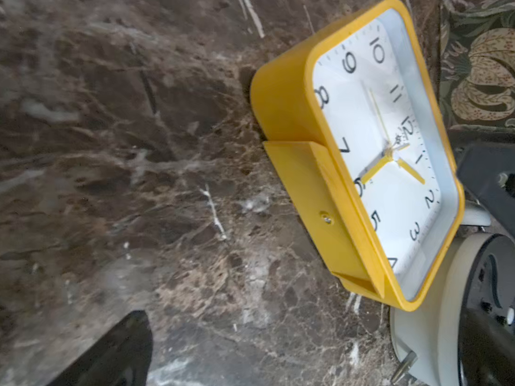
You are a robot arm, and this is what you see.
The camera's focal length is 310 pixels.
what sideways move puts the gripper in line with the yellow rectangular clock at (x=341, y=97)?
Right by 1.9 cm
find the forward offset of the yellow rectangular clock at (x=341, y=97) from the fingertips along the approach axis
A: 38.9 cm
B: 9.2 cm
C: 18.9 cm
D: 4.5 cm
B: 9.2 cm
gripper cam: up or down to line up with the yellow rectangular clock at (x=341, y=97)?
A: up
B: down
A: up
